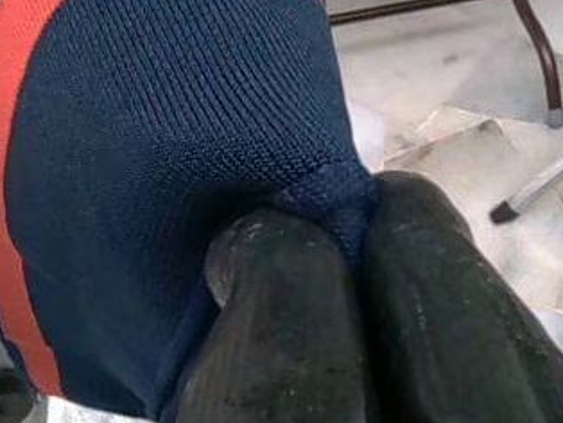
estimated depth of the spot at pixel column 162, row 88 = 9.2 centimetres
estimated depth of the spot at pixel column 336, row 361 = 5.9 centimetres
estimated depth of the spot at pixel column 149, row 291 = 10.5 centimetres
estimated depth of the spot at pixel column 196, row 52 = 9.2 centimetres
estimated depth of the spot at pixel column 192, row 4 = 9.5 centimetres
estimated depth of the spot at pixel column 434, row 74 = 119.4 centimetres
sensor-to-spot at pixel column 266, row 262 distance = 7.0 centimetres
